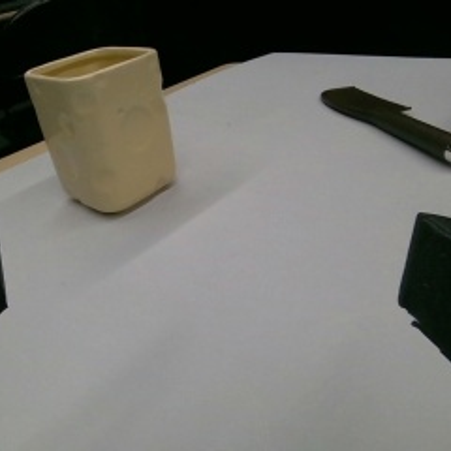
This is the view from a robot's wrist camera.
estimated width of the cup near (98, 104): 97 mm
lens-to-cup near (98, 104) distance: 276 mm
